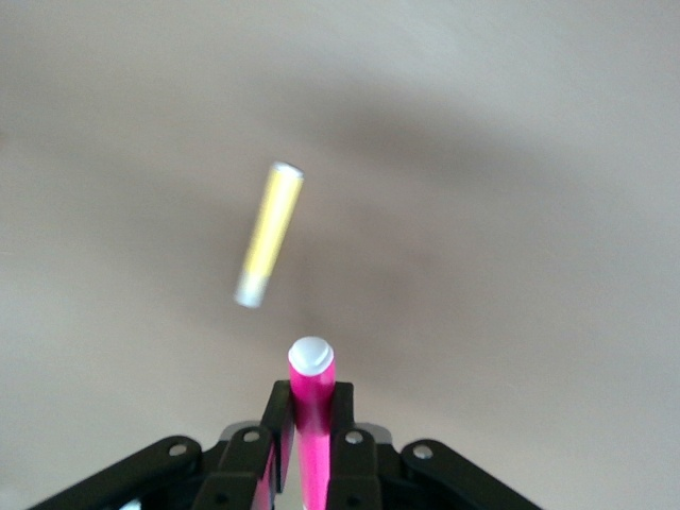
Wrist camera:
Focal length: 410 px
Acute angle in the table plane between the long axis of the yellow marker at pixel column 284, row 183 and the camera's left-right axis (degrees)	69 degrees
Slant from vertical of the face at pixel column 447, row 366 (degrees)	90 degrees
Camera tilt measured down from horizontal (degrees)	64 degrees
